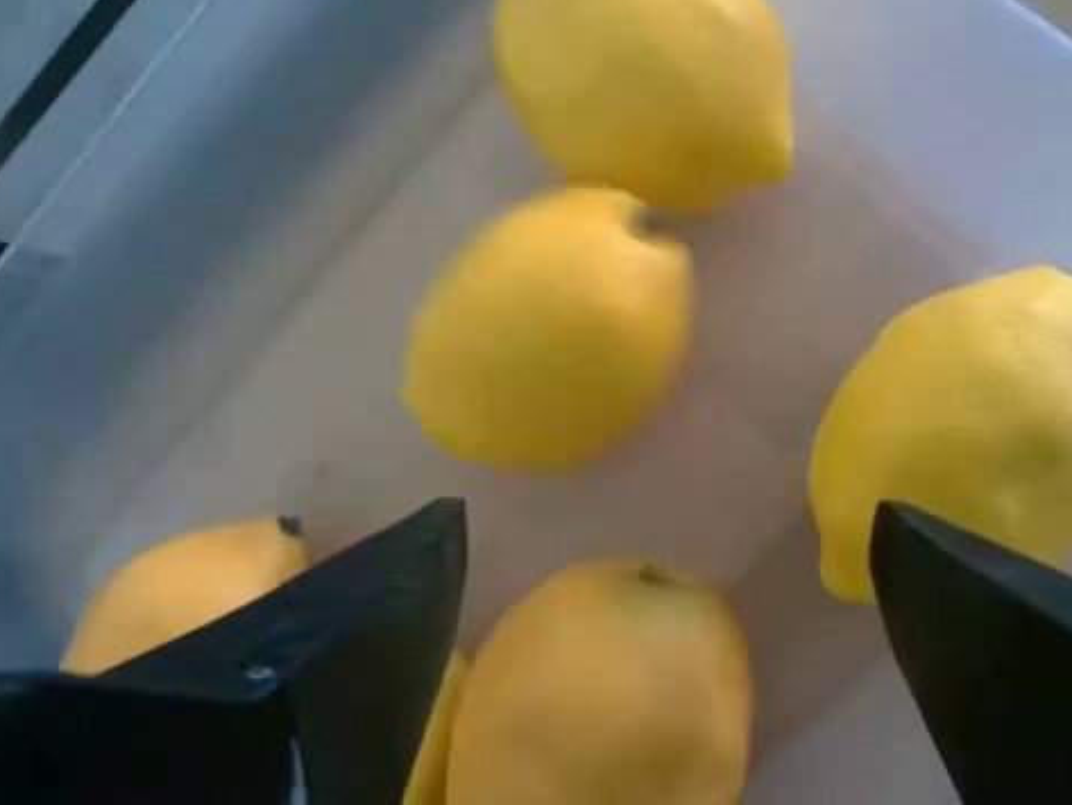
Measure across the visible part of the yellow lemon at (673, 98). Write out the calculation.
Actual size ≈ 5.5 cm
Opposite edges: (511, 98), (789, 98)
Size in the image = 789 - 511 = 278 px
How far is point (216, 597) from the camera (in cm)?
15.6
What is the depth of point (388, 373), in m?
0.197
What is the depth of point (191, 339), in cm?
20.8
